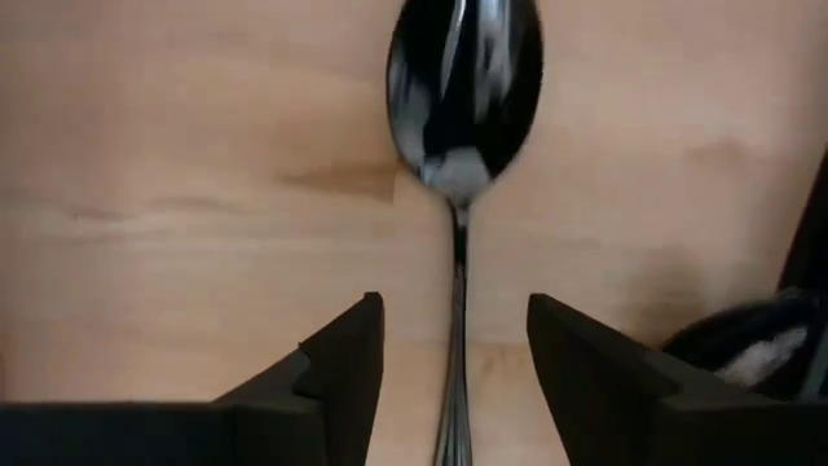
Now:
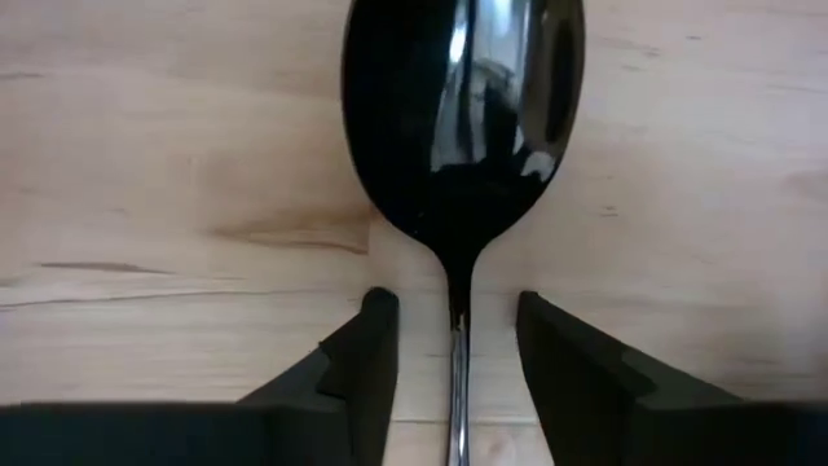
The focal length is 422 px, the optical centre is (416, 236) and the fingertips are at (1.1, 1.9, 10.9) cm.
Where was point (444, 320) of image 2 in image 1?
[448, 258]
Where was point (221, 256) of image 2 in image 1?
[282, 200]
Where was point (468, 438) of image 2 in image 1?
[465, 371]
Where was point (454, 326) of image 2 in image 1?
[455, 269]
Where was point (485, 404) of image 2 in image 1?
[478, 326]
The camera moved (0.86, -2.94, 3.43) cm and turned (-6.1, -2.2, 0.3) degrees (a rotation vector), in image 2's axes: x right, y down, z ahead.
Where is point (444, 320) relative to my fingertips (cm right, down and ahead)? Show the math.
Match in image 1: (448, 258)
Lens distortion: small
Corrected for the turn = (448, 258) rotated by (6.1, 2.2, -0.3) degrees = (464, 213)
Disparity in y = 213 − 320 = -107 px
Pixels from centre = 213 − 236 = -23 px
Depth = (focal length × move down − pixels from centre × move ahead) ÷ disparity = (422 × (-2.94) − (-23) × 3.43) ÷ (-107) = (-1240.68 − (-78.89)) ÷ (-107) = -1161.79 ÷ (-107) = 10.9 cm
Right of the camera = (x − centre x) × depth ÷ focal length = (444 − 416) × 10.9 ÷ 422 = 0.7 cm
Down from the camera = (y − centre y) × depth ÷ focal length = (320 − 236) × 10.9 ÷ 422 = 2.2 cm
From the fingertips = (right, down, depth) − fingertips = (0.7, 2.2, 10.9) − (1.1, 1.9, 10.9) = (-0.4, 0.3, 0.0) cm
Between the fingers? yes
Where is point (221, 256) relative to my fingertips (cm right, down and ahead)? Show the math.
Match in image 1: (282, 200)
Lens distortion: small
Corrected for the turn = (282, 200) rotated by (6.1, 2.2, -0.3) degrees = (298, 155)
Disparity in y = 155 − 256 = -101 px
Pixels from centre = 155 − 236 = -81 px
Depth = (focal length × move down − pixels from centre × move ahead) ÷ disparity = (422 × (-2.94) − (-81) × 3.43) ÷ (-101) = (-1240.68 − (-277.83)) ÷ (-101) = -962.85 ÷ (-101) = 9.5 cm
Right of the camera = (x − centre x) × depth ÷ focal length = (221 − 416) × 9.5 ÷ 422 = -4.4 cm
Down from the camera = (y − centre y) × depth ÷ focal length = (256 − 236) × 9.5 ÷ 422 = 0.5 cm
From the fingertips = (right, down, depth) − fingertips = (-4.4, 0.5, 9.5) − (1.1, 1.9, 10.9) = (-5.5, -1.4, -1.4) cm
Between the fingers? no
